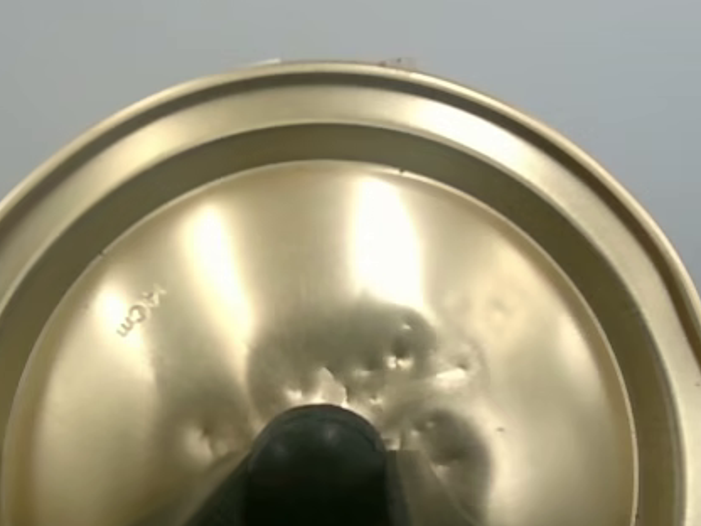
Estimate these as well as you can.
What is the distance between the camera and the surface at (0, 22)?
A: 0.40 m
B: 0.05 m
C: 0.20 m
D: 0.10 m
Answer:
A
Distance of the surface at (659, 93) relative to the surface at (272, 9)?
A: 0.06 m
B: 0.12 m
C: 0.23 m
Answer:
C
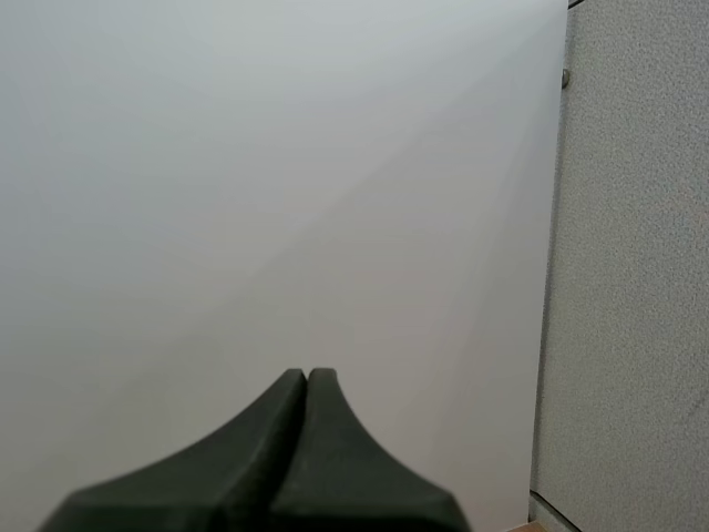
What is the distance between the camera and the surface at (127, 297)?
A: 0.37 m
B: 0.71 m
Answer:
A
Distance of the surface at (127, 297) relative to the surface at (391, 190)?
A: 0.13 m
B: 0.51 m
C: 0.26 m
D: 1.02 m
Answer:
C
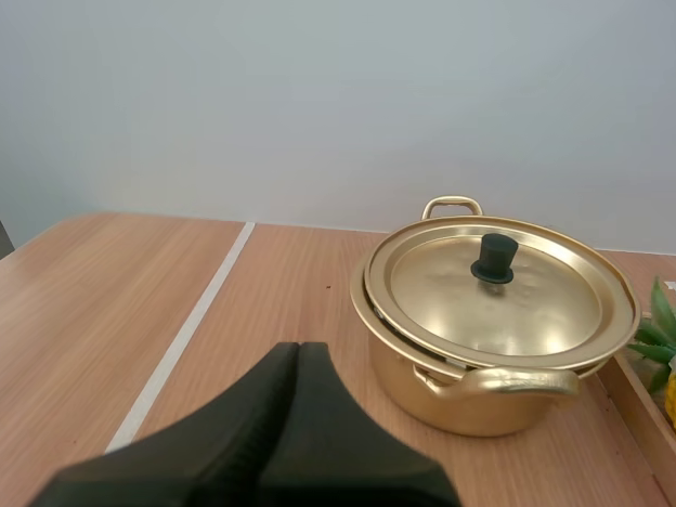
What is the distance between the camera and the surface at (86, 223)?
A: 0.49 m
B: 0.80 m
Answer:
A
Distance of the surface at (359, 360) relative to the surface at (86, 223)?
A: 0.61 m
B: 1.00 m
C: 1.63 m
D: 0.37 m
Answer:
D
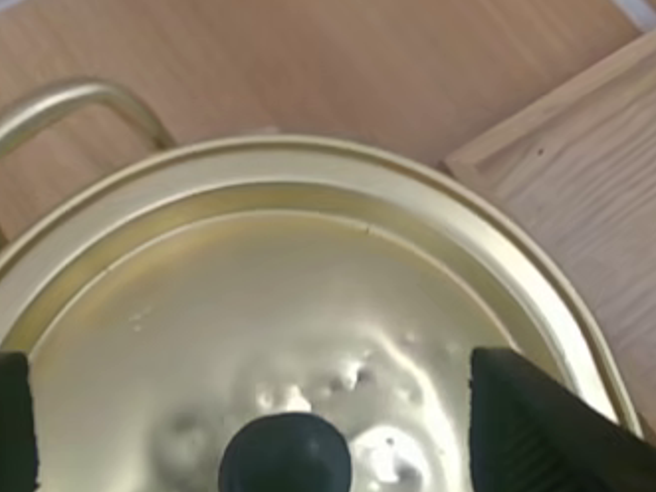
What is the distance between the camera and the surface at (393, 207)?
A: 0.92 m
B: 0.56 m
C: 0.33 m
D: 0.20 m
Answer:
D
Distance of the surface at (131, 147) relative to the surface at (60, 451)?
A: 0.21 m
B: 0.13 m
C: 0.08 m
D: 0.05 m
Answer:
B
